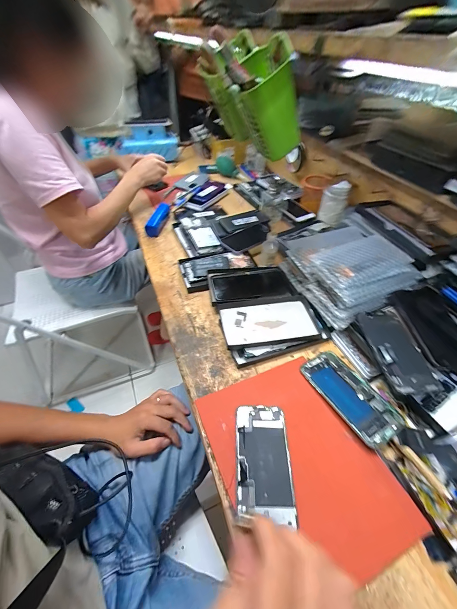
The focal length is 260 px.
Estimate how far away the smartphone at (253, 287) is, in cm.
55.4
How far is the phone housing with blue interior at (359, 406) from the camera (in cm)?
40.1
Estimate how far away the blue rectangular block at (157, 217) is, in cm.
72.8
